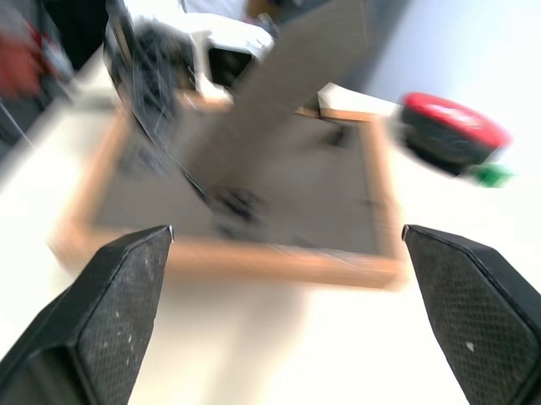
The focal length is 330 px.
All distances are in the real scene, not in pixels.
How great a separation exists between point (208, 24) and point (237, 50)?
2.8 centimetres

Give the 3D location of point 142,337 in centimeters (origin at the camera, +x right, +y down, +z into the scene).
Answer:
(-2.9, 3.2, 7.7)

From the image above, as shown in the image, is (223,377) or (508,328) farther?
(223,377)

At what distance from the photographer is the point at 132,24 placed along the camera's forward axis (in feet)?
0.722

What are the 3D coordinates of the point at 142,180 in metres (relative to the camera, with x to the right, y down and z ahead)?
(-0.070, -0.013, 0.189)

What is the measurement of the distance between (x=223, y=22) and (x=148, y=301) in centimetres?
22.5

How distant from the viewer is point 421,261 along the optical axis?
9.2 centimetres

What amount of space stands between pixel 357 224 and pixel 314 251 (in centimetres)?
3.2

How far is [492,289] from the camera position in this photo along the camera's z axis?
6.4 centimetres

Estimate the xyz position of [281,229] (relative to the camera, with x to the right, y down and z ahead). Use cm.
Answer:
(0.8, 1.5, 17.7)

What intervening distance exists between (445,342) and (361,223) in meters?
0.109

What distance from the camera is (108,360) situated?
6.2 cm

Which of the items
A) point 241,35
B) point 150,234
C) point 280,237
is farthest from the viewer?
point 241,35

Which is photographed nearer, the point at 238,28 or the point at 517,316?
the point at 517,316

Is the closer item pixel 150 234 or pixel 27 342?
pixel 27 342

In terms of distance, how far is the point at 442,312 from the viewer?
0.080 metres

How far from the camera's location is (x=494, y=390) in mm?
64

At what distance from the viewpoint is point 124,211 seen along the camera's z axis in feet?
0.582

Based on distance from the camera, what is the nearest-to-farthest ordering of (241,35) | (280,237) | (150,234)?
(150,234) → (280,237) → (241,35)

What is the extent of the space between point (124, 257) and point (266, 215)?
0.115m

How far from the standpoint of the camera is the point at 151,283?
0.084 metres

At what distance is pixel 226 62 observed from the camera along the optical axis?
0.249 metres
